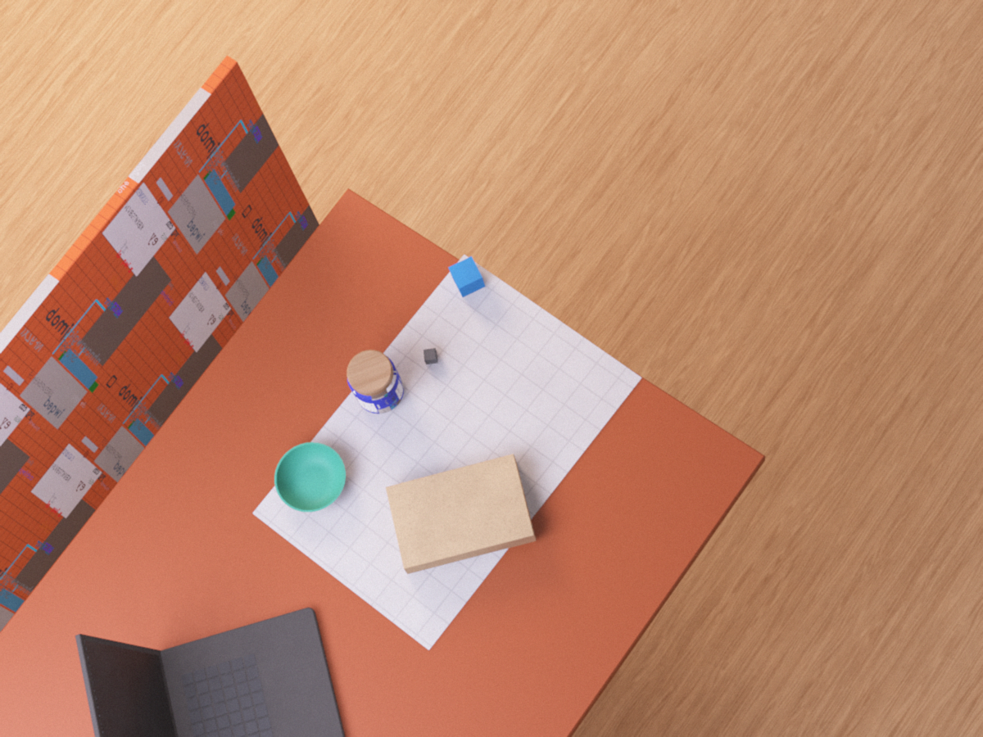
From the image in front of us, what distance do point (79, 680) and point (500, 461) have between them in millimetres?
696

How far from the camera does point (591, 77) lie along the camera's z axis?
3.839 m

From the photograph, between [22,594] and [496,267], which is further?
[496,267]

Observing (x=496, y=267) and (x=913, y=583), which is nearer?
(x=913, y=583)

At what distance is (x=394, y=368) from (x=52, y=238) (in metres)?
1.340

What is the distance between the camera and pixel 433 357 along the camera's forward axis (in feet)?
9.344

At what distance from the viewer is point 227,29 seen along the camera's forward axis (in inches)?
156.37

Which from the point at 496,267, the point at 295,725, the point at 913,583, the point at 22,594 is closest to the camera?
the point at 295,725

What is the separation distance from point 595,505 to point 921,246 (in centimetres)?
119.0

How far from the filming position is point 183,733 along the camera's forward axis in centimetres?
271.4

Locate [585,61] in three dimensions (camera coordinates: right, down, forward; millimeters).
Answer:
(191, -627, 3853)

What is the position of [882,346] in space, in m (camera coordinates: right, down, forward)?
(0.743, -0.041, 3.587)

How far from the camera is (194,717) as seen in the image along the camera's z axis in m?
2.719

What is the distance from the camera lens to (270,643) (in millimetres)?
2742

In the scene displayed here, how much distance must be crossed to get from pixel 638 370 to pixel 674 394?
84 millimetres

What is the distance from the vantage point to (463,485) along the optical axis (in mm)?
2760

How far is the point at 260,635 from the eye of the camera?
274.8 cm

